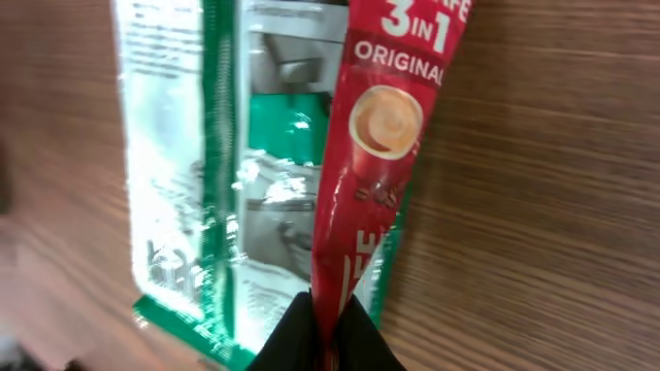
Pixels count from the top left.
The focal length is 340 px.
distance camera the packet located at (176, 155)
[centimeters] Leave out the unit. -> 14.3
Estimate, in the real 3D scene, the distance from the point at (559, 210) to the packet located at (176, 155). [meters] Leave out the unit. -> 0.140
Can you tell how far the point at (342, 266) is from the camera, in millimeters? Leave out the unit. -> 82
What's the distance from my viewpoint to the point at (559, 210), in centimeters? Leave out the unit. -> 9.3
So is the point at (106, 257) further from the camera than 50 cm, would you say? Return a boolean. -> False
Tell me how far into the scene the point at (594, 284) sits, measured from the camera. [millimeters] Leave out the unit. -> 94
